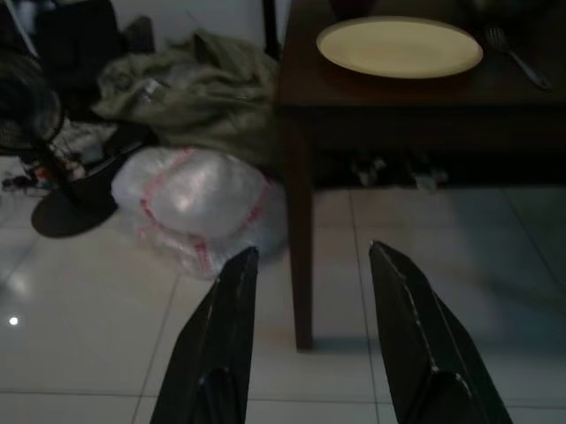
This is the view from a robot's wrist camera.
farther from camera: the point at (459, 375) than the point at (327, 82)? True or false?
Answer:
false
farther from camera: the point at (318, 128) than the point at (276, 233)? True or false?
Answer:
false
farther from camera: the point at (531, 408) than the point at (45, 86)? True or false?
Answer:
false
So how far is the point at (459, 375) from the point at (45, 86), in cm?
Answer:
126.3
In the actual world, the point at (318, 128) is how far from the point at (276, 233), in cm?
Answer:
70.1
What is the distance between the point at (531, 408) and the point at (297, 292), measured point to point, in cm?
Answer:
57.7
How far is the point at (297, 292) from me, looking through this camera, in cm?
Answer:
74.4
